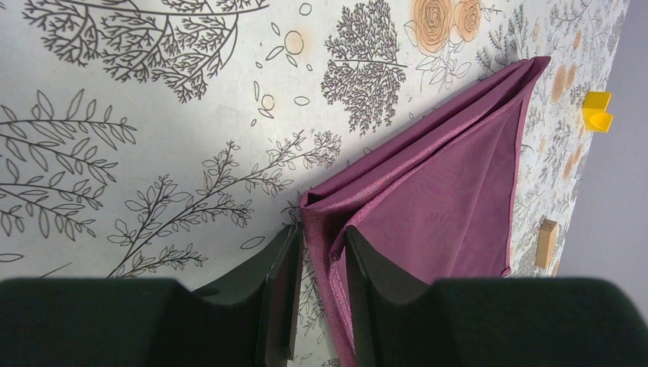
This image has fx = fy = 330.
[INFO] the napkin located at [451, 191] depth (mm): 242
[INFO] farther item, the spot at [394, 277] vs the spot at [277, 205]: spot at [277, 205]
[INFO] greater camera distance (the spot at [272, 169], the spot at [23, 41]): spot at [272, 169]
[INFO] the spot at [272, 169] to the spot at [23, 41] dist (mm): 82
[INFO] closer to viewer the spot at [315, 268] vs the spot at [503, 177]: spot at [315, 268]
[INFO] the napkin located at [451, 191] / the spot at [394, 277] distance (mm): 175
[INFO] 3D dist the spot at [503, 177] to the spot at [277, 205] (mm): 248
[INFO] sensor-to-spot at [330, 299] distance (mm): 172
